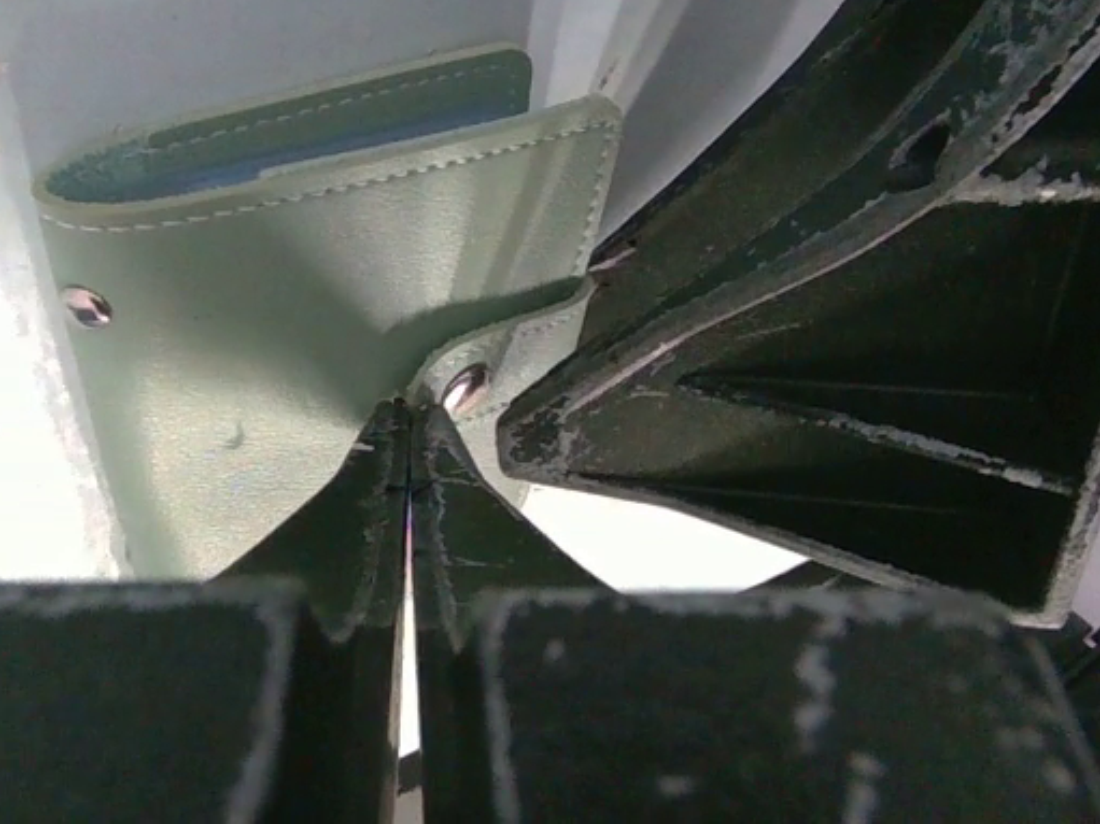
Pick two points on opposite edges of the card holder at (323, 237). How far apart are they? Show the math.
Actual span: about 7.9 cm
Edges: (77, 376), (587, 250)
Span in pixels = sqrt((587 - 77)^2 + (376 - 250)^2) = 525 px
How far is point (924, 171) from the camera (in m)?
0.106
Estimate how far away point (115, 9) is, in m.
0.106
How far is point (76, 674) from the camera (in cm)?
3.2
